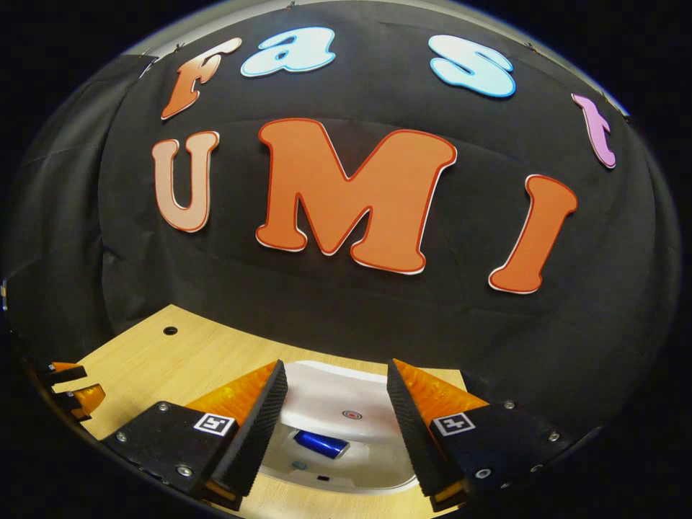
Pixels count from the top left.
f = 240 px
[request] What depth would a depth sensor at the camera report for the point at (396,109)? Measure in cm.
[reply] 29.4
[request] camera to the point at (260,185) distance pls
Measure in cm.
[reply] 40.0
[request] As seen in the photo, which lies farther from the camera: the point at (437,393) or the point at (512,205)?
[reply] point at (512,205)
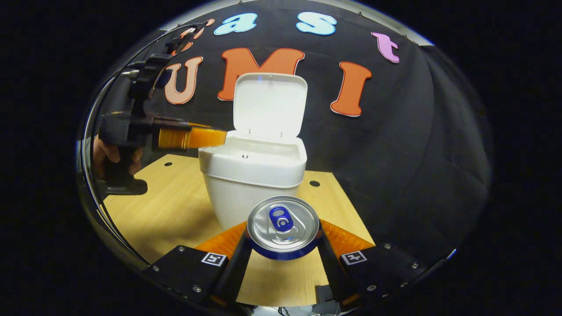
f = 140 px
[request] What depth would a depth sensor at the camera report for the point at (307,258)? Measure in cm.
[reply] 29.8
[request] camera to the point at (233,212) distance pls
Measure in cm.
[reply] 26.8
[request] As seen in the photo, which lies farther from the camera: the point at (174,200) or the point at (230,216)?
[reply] point at (174,200)
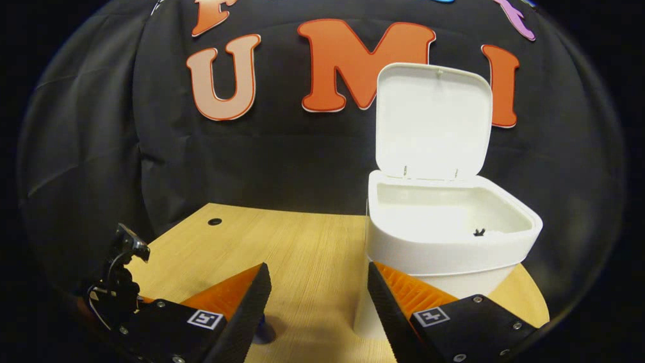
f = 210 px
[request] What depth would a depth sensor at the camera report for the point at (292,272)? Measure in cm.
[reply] 44.7
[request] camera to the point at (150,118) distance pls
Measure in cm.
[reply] 48.5
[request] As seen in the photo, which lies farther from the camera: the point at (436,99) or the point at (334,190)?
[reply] point at (334,190)
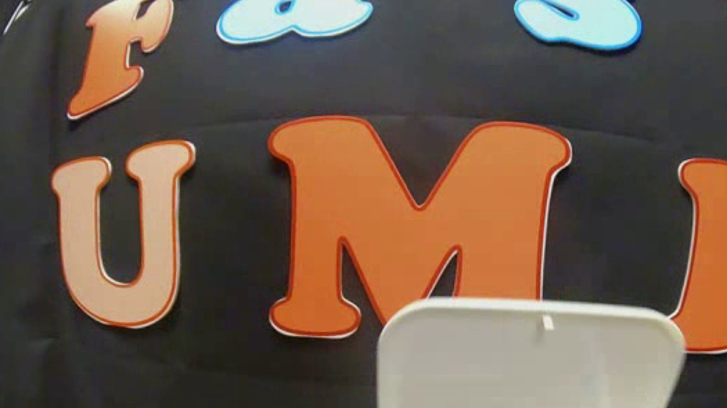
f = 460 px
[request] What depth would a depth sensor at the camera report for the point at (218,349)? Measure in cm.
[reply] 53.5
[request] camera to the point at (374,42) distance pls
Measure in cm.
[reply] 51.5
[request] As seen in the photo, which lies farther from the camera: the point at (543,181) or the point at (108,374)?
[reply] point at (108,374)
